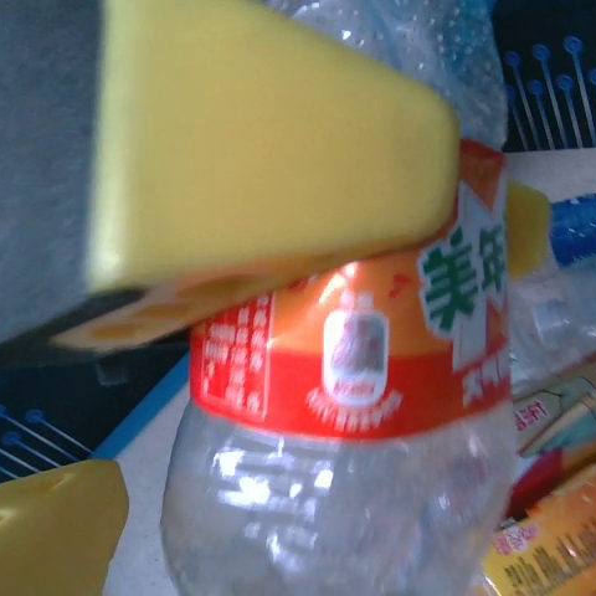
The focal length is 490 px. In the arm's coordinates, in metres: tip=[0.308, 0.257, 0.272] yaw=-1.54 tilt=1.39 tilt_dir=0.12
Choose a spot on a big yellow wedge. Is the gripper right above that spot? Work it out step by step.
Big yellow wedge: pixel (256, 149)
Going straight down, the gripper lands at: (362, 483)
Gap right in the image ~ 0.022 m (as if seen from straight overhead; perspective puts the point's pixel left of the landing spot)
Gap up in the image ~ -0.004 m
Image right, in the arm's axes = (cos(yaw), sin(yaw)) = (cos(-1.54), sin(-1.54)) = (0.031, -1.000)
Image up, in the arm's axes = (-sin(yaw), cos(yaw)) = (1.000, 0.031)
Move = gap right * image right + gap up * image up = 0.022 * (0.031, -1.000) + (-0.004) * (1.000, 0.031) = (-0.003, -0.022) m
New position = tip + move = (0.308, 0.257) + (-0.003, -0.022) = (0.305, 0.235) m
Length of the move = sqrt((-0.003)**2 + (-0.022)**2) = 0.022 m
Lined up (within 0.02 m)? 0.022 >= 0.02, so no
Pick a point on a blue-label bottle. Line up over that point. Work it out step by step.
Blue-label bottle: pixel (590, 224)
Going straight down, the gripper lands at: (362, 483)
Gap right in the image ~ 0.118 m
Gap up in the image ~ 0.313 m
Image right, in the arm's axes = (cos(yaw), sin(yaw)) = (cos(-1.54), sin(-1.54)) = (0.031, -1.000)
Image up, in the arm's axes = (-sin(yaw), cos(yaw)) = (1.000, 0.031)
Move = gap right * image right + gap up * image up = 0.118 * (0.031, -1.000) + 0.313 * (1.000, 0.031) = (0.317, -0.108) m
New position = tip + move = (0.308, 0.257) + (0.317, -0.108) = (0.625, 0.149) m
Length of the move = sqrt(0.317**2 + (-0.108)**2) = 0.335 m
Lined up already (within 0.02 m)? 0.335 >= 0.02, so no
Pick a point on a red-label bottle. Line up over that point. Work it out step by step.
Red-label bottle: pixel (343, 374)
Going straight down, the gripper lands at: (362, 483)
Gap right in the image ~ 0.016 m (as if seen from straight overhead; perspective puts the point's pixel left of the landing spot)
Gap up in the image ~ -0.007 m (as if seen from straight overhead; perspective puts the point's pixel above the landing spot)
Image right, in the arm's axes = (cos(yaw), sin(yaw)) = (cos(-1.54), sin(-1.54)) = (0.031, -1.000)
Image up, in the arm's axes = (-sin(yaw), cos(yaw)) = (1.000, 0.031)
Move = gap right * image right + gap up * image up = 0.016 * (0.031, -1.000) + (-0.007) * (1.000, 0.031) = (-0.007, -0.016) m
New position = tip + move = (0.308, 0.257) + (-0.007, -0.016) = (0.301, 0.241) m
Length of the move = sqrt((-0.007)**2 + (-0.016)**2) = 0.017 m
Lined up already (within 0.02 m)? 0.017 < 0.02, so yes
